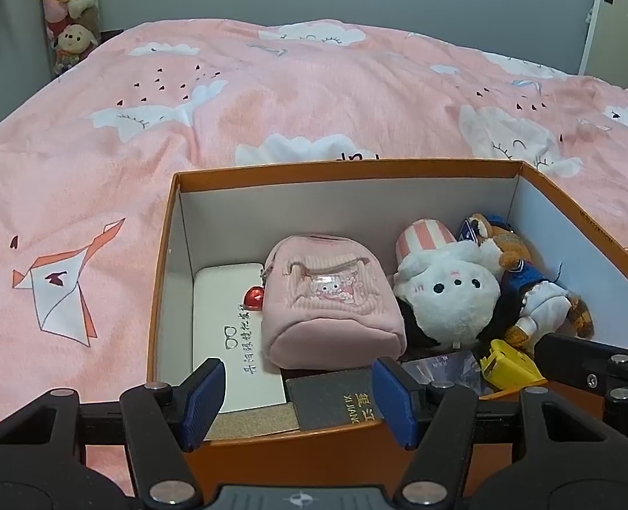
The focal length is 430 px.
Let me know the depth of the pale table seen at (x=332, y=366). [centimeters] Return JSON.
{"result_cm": null}

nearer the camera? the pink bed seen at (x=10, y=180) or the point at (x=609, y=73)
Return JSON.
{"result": "pink bed seen at (x=10, y=180)"}

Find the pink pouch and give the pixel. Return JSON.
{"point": [330, 303]}

